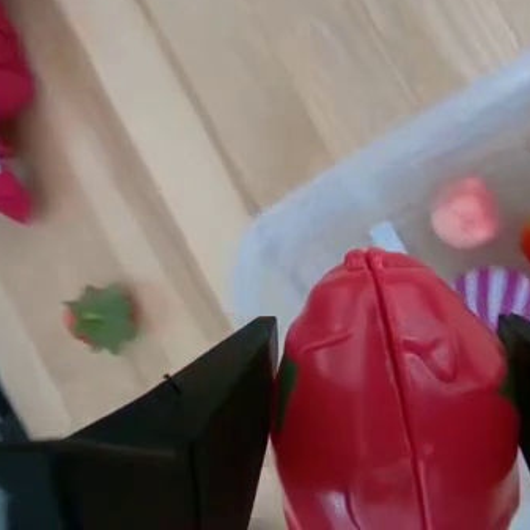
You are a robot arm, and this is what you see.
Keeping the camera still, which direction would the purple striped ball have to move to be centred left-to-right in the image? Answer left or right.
left
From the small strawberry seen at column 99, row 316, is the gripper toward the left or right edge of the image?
right
